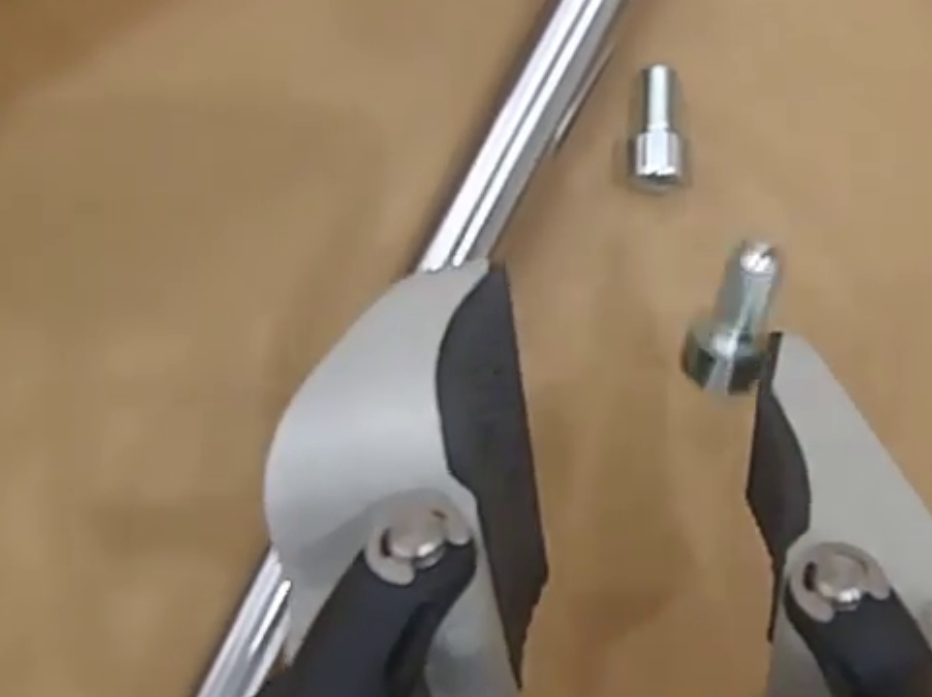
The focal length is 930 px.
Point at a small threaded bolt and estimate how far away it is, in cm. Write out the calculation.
Position in the image: (655, 153)
Endpoints: (656, 64), (656, 190)
Apparent size = 190 - 64 = 126 px
Real size: about 2.3 cm
Distance from the camera = focal length * real size / apparent size = 930 * 2.3 / 126 = 17.0 cm
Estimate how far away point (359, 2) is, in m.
0.16
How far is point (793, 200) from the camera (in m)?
0.18
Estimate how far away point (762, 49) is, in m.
0.17
